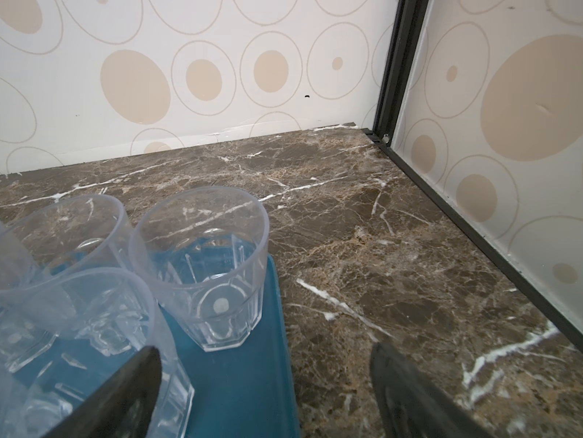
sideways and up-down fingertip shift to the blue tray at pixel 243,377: 1.6 cm to the left / 8.2 cm down
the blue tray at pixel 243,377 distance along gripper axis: 4.4 cm
